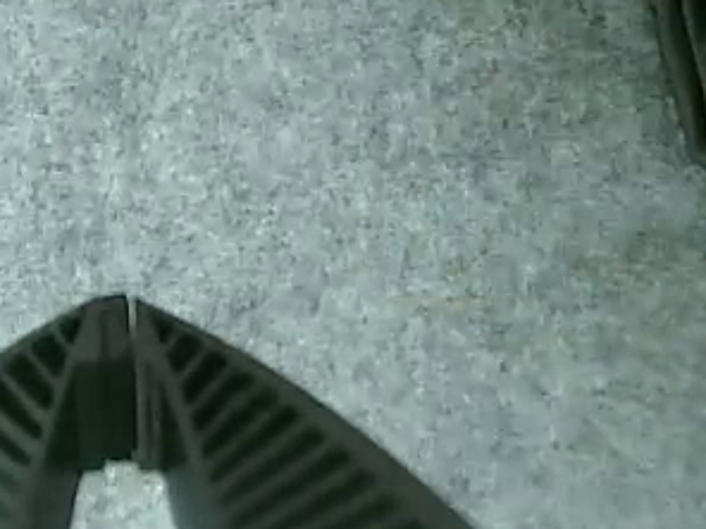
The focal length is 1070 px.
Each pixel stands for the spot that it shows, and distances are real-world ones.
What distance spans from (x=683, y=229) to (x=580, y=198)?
0.023 meters

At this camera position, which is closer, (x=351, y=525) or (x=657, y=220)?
(x=351, y=525)

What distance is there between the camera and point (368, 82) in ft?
0.825

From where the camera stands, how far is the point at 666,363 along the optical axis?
0.260m

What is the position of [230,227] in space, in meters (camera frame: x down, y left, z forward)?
(-0.009, 0.029, 0.255)

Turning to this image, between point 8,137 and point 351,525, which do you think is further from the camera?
point 8,137

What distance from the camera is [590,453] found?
26.2 centimetres

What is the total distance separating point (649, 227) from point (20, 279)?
147 mm

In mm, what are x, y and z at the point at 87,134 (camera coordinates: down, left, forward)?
(-31, 64, 253)

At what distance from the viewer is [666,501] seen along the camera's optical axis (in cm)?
26.3

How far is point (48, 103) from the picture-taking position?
252 mm

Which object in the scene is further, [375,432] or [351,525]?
[375,432]

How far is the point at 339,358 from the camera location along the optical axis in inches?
10.19

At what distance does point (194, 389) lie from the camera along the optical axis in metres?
0.114

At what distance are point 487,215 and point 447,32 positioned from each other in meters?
0.043

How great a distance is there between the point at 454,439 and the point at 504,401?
0.048 ft

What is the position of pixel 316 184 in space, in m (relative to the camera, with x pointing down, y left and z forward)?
(-0.019, 0.008, 0.255)

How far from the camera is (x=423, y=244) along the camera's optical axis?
0.257 m

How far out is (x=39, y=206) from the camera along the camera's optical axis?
25.5cm

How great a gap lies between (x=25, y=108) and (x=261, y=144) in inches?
2.30
